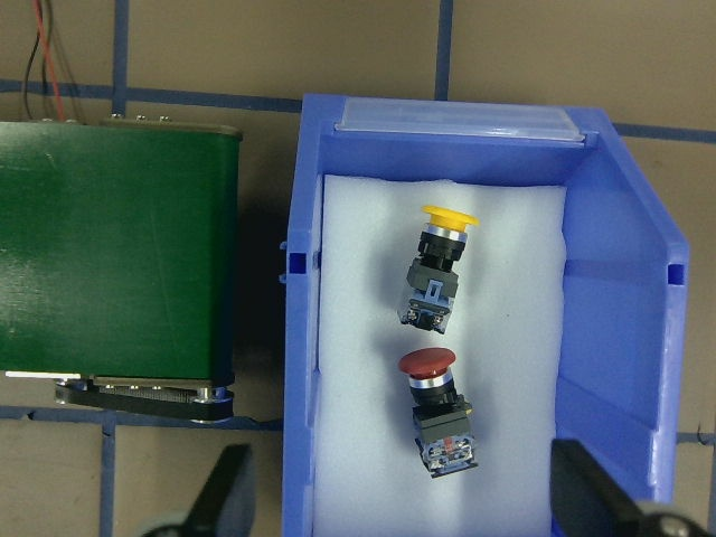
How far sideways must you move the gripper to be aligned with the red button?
right 34 mm
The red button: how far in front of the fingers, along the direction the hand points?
~176 mm
